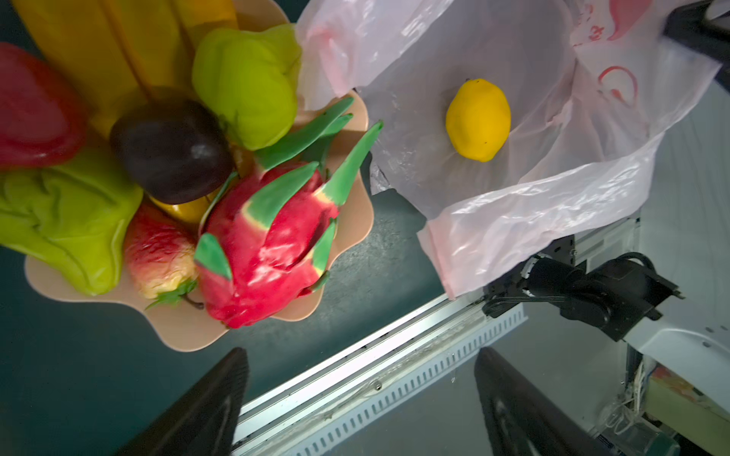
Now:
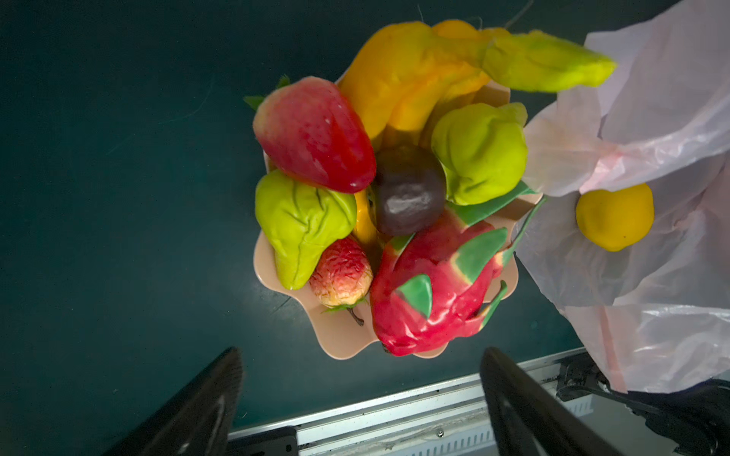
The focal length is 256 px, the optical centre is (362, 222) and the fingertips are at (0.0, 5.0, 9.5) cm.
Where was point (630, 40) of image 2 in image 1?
out of view
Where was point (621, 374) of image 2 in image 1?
[448, 282]
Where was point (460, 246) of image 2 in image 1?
[254, 193]
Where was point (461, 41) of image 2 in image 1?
out of view
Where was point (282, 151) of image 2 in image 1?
out of view
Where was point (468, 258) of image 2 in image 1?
[263, 203]
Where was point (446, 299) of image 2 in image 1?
[254, 253]
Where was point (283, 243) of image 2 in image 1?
[26, 246]
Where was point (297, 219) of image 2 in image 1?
[9, 213]
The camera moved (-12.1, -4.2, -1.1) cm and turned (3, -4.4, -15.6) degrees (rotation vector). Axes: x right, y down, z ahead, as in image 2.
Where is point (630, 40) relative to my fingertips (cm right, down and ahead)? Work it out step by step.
Same point in image 1: out of view, so can't triangulate
Estimated depth ≈ 15.8 cm
Right of the camera ≈ 16.7 cm
Down from the camera ≈ -10.6 cm
Offset = (right, down, depth) − fingertips = (16.7, -10.6, 15.8) − (0.0, 5.0, 9.5) = (16.7, -15.6, 6.3) cm
Between the fingers? no
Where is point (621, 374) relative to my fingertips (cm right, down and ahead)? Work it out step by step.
Same point in image 1: (448, 282)
Lens distortion: small
Corrected for the turn = (448, 282) rotated by (-3, 4.4, 15.6) degrees = (450, 323)
Shift in x = 450 − 621 = -171 px
Pixels from centre = 450 − 362 = 88 px
Depth = (focal length × move right − pixels from centre × move ahead) / shift = (256 × (-12.1) − 88 × (-1.1)) / (-171) = (-3097.6 − (-96.8)) / (-171) = -3000.8 / (-171) = 17.5 cm
Right of the camera ≈ 17.8 cm
Down from the camera ≈ 9.8 cm
Offset = (right, down, depth) − fingertips = (17.8, 9.8, 17.5) − (0.0, 5.0, 9.5) = (17.8, 4.8, 8.0) cm
Between the fingers? no
